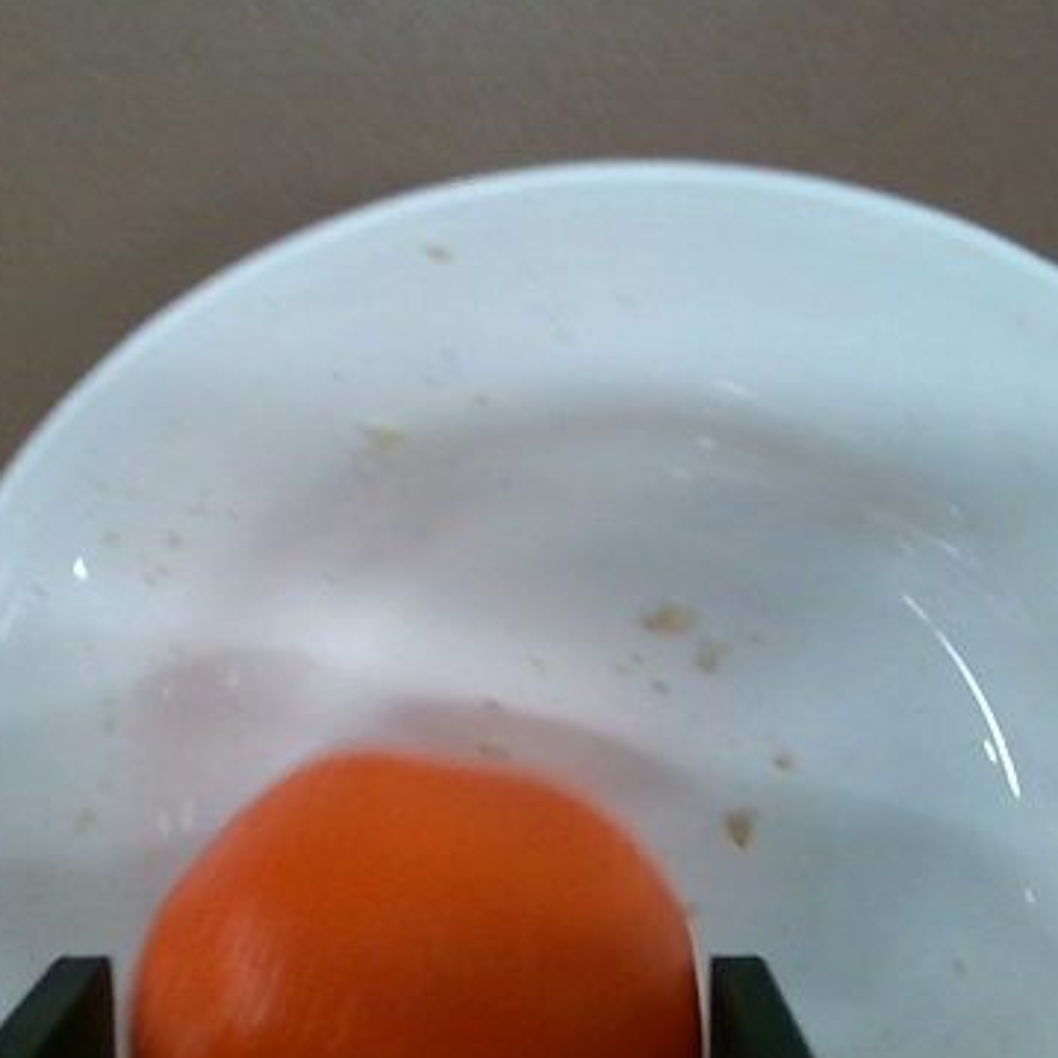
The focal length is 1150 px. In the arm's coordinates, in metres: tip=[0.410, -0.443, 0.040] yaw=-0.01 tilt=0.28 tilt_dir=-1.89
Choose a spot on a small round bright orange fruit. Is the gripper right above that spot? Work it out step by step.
Small round bright orange fruit: at (419, 976)
Where the gripper would land: (448, 816)
Gap right in the image ≈ 0.006 m (measured parallel to the ground, though from here the point appears left of the landing spot)
Gap up in the image ≈ 0.023 m (measured parallel to the ground, though from here the point appears below the landing spot)
Image right, in the arm's axes = (cos(yaw), sin(yaw)) = (cos(-0.01), sin(-0.01)) = (1.000, -0.010)
Image up, in the arm's axes = (-sin(yaw), cos(yaw)) = (0.010, 1.000)
Move = gap right · image right + gap up · image up = 0.006 · (1.000, -0.010) + 0.023 · (0.010, 1.000) = (0.006, 0.023) m
Target = tip + move = (0.410, -0.443) + (0.006, 0.023) = (0.416, -0.420) m
Length of the move = √(0.006² + 0.023²) = 0.024 m
Lined up (within 0.02 m)? 0.024 ≥ 0.02, so no
